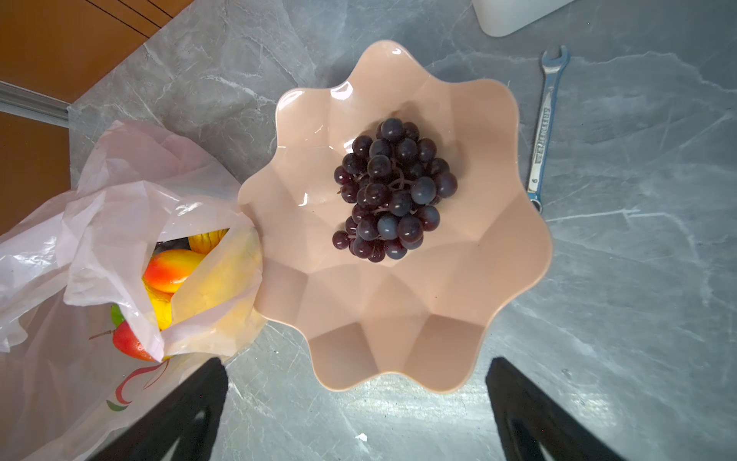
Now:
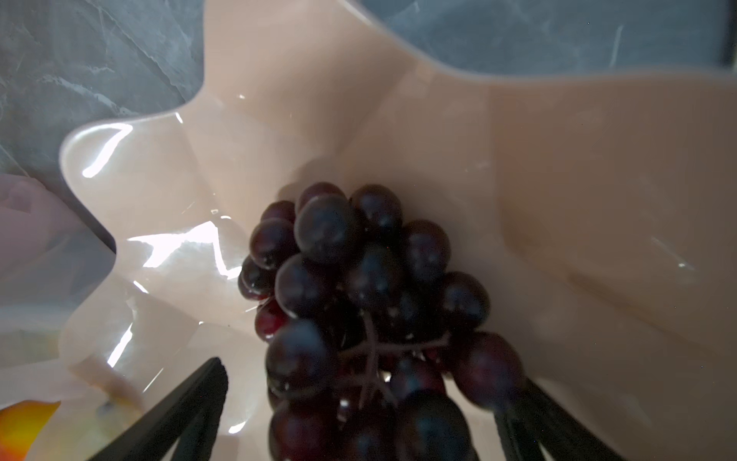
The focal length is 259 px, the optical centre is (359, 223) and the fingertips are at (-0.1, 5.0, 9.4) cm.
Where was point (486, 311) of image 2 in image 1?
[447, 169]
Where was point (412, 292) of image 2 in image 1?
[419, 163]
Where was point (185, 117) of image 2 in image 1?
[331, 93]
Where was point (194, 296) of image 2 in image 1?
[302, 185]
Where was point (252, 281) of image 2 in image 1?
[350, 162]
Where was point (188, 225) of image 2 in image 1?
[310, 148]
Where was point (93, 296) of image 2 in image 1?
[255, 175]
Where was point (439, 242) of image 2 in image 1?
[432, 146]
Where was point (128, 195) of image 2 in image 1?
[295, 123]
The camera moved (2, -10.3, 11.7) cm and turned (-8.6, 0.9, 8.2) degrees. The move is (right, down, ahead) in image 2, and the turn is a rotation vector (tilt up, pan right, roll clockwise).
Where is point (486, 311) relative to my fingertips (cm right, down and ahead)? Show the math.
Same point in image 1: (447, 169)
Lens distortion: small
With the camera's turn undone = (447, 169) rotated by (8.6, -0.9, -8.2) degrees = (435, 115)
Parallax in y = 115 - 311 = -196 px
Pixels from centre = 115 - 223 = -108 px
Depth = (focal length * move down - pixels from centre * move ahead) / parallax = (259 * (-10.3) - (-108) * 11.7) / (-196) = (-2667.7 - (-1263.6)) / (-196) = -1404.1 / (-196) = 7.2 cm
Right of the camera = (x - centre x) * depth / focal length = (486 - 359) * 7.2 / 259 = 3.5 cm
Down from the camera = (y - centre y) * depth / focal length = (311 - 223) * 7.2 / 259 = 2.4 cm
Offset = (right, down, depth) - fingertips = (3.5, 2.4, 7.2) - (-0.1, 5.0, 9.4) = (3.6, -2.6, -2.2) cm
Would the fingertips close on that exact spot? no
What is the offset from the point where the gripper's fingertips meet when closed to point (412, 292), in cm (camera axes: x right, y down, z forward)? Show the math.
Same point in image 1: (419, 163)
Lens distortion: small
With the camera's turn undone = (419, 163) rotated by (8.6, -0.9, -8.2) degrees = (405, 112)
Parallax in y = 112 - 292 = -180 px
Pixels from centre = 112 - 223 = -111 px
Depth = (focal length * move down - pixels from centre * move ahead) / parallax = (259 * (-10.3) - (-111) * 11.7) / (-180) = (-2667.7 - (-1298.7)) / (-180) = -1369 / (-180) = 7.6 cm
Right of the camera = (x - centre x) * depth / focal length = (412 - 359) * 7.6 / 259 = 1.6 cm
Down from the camera = (y - centre y) * depth / focal length = (292 - 223) * 7.6 / 259 = 2.0 cm
Offset = (right, down, depth) - fingertips = (1.6, 2.0, 7.6) - (-0.1, 5.0, 9.4) = (1.7, -3.0, -1.8) cm
Would the fingertips close on that exact spot? no
